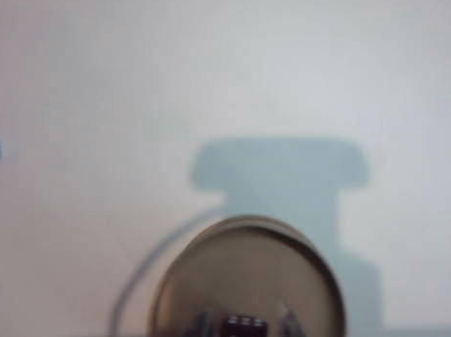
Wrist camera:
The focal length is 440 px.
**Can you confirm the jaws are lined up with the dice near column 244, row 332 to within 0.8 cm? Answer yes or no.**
no

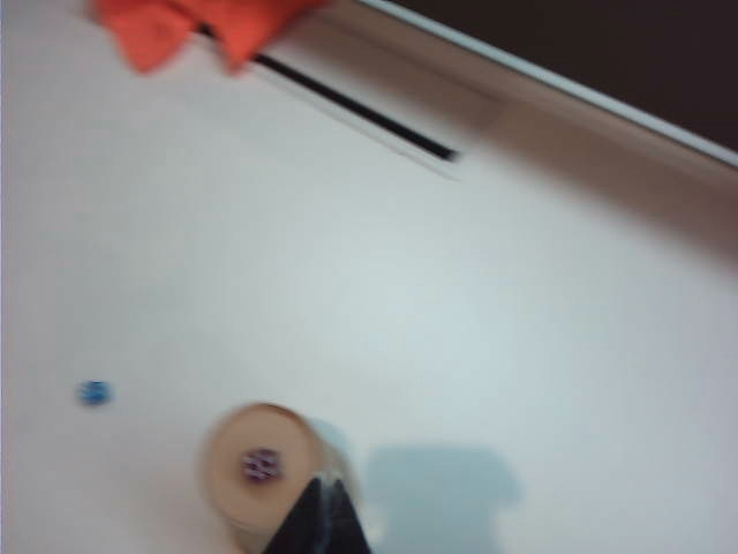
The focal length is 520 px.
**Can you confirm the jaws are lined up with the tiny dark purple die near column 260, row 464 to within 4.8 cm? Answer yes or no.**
no

